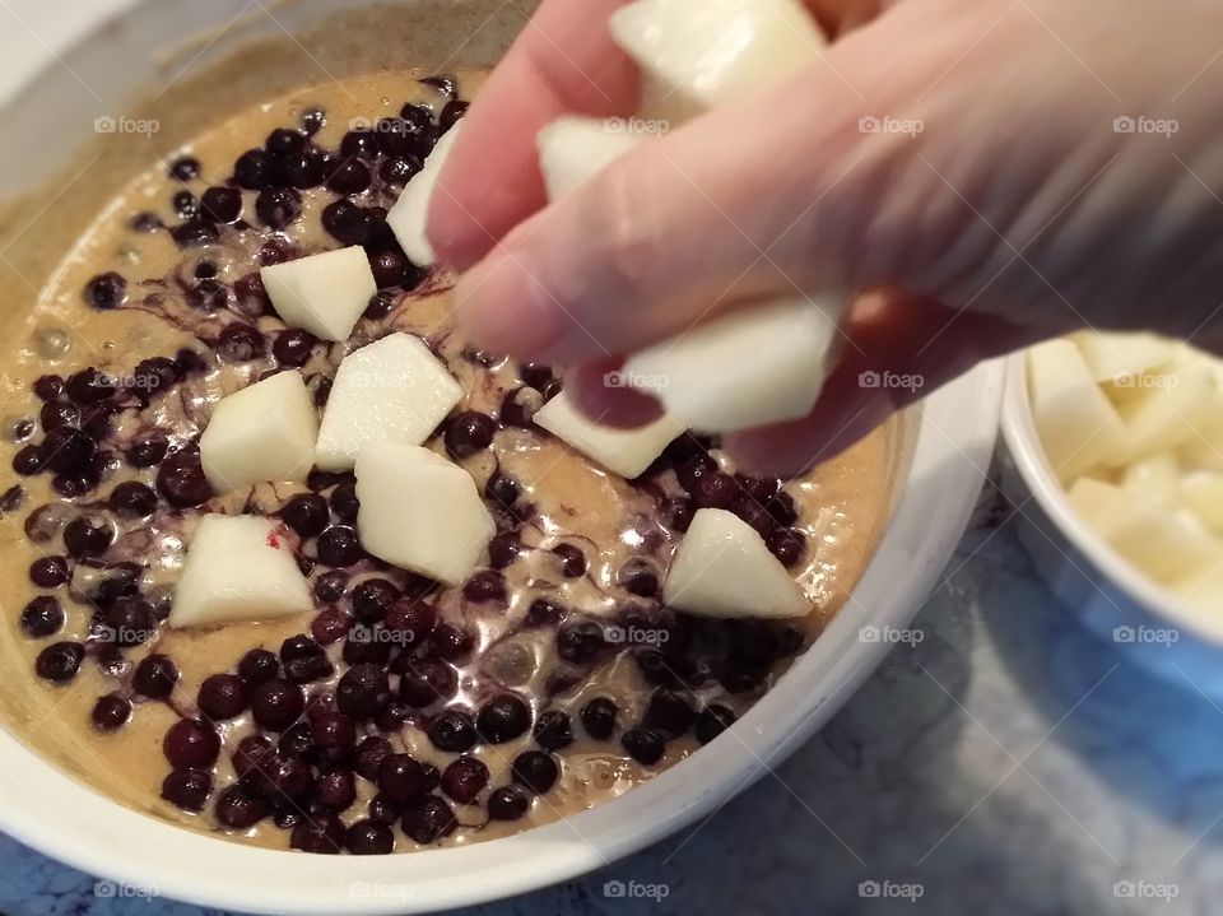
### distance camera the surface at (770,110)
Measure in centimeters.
25.8

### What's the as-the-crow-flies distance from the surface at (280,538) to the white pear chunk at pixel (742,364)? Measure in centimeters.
17.5

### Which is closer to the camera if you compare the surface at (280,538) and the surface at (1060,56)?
surface at (1060,56)

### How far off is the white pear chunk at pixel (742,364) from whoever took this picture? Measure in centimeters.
28.1

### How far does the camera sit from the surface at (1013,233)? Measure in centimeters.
26.1

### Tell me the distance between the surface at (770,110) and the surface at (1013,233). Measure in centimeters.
4.2

